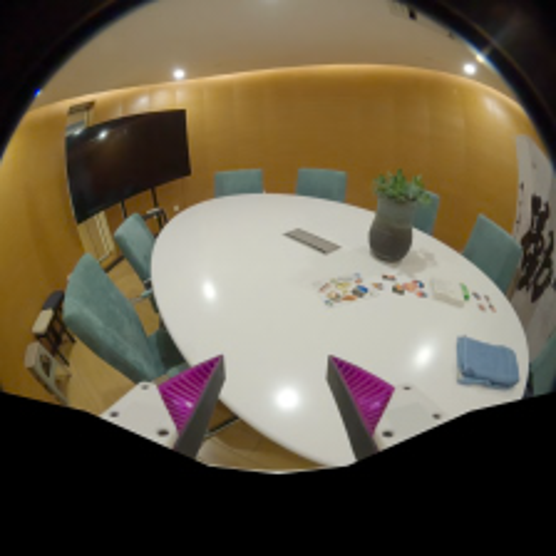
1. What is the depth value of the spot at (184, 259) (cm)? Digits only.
98.1
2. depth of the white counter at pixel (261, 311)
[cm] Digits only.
67.3
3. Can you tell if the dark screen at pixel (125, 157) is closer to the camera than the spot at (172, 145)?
yes
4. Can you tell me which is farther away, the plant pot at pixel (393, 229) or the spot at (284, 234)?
spot at (284, 234)
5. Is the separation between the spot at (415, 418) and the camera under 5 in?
yes
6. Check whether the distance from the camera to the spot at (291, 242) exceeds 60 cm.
yes
